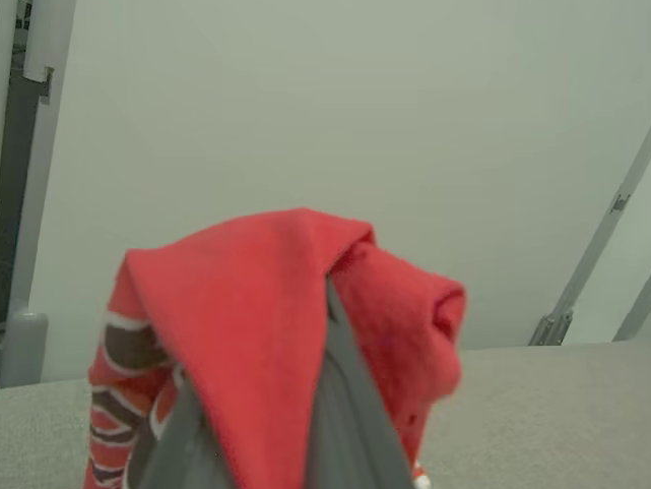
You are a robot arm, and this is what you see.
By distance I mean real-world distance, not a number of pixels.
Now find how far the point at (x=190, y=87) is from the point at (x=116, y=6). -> About 10 cm
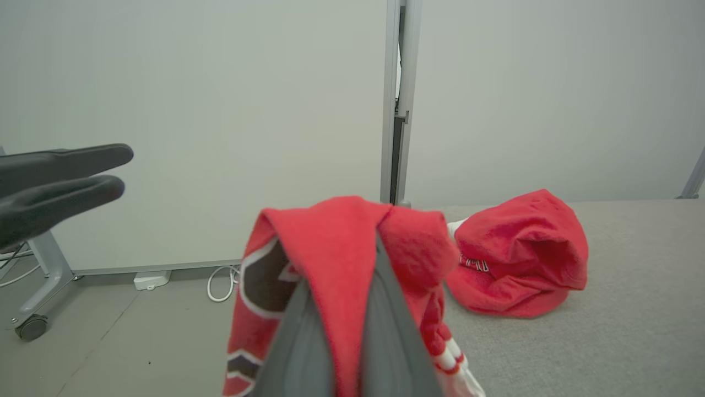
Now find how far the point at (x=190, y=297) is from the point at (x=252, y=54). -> About 70 cm
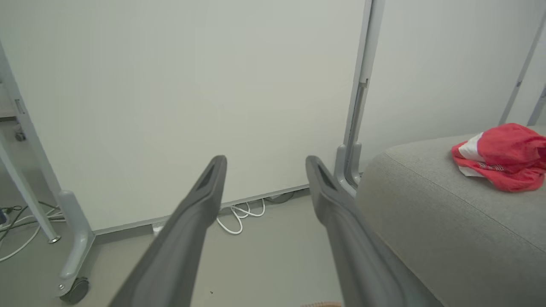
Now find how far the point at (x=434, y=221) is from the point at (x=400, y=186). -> About 11 cm
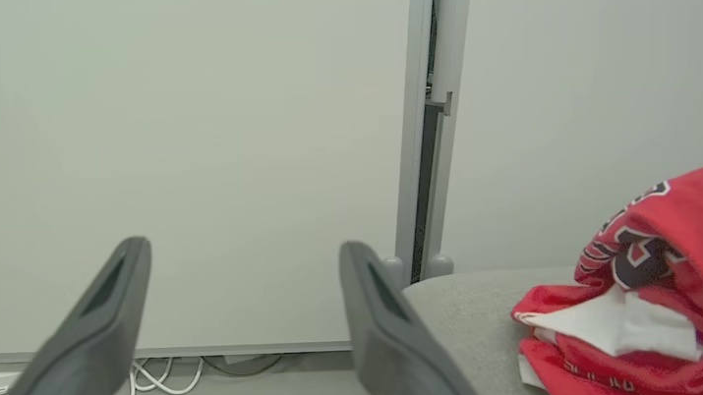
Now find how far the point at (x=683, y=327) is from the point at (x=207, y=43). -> About 60 cm
